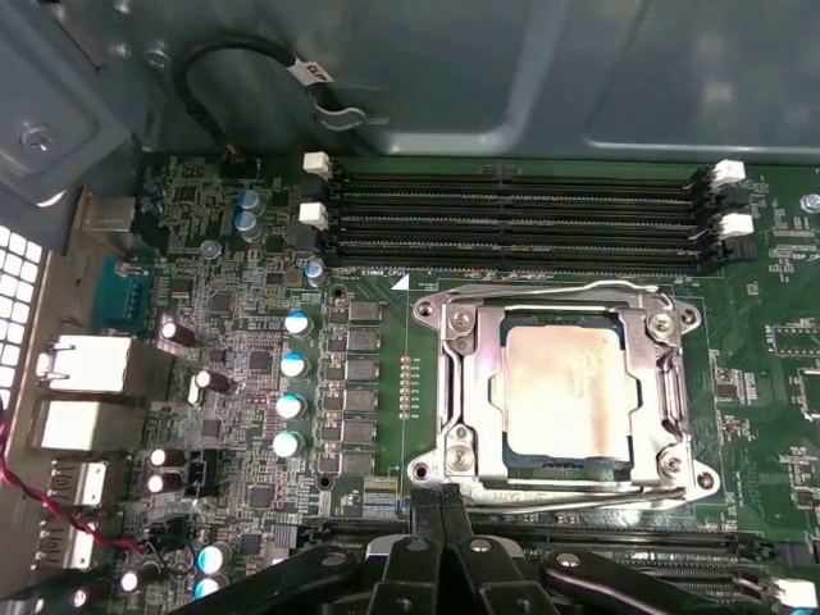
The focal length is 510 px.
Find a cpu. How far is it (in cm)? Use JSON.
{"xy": [568, 392], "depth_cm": 16.7}
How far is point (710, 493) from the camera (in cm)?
16.5
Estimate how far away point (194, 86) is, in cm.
16.3
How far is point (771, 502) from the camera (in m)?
0.17
